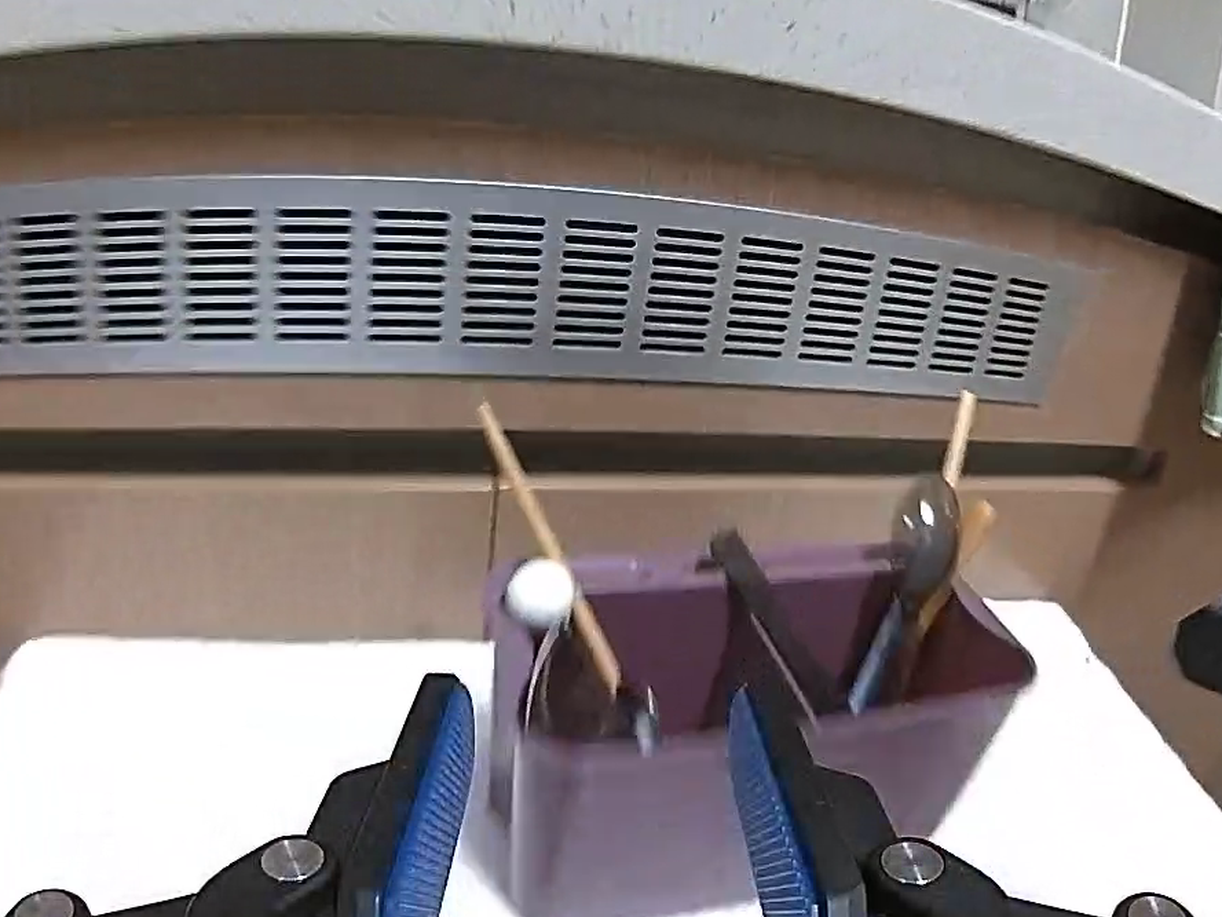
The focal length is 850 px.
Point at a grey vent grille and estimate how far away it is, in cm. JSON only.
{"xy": [457, 291], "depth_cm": 32.8}
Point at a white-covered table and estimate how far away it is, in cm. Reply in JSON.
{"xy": [209, 759], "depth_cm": 31.5}
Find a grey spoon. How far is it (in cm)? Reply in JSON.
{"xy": [925, 525], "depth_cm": 31.6}
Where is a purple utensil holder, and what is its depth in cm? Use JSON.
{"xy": [595, 841], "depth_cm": 24.6}
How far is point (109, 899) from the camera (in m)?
0.243
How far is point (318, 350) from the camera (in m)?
0.326
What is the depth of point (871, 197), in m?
0.348
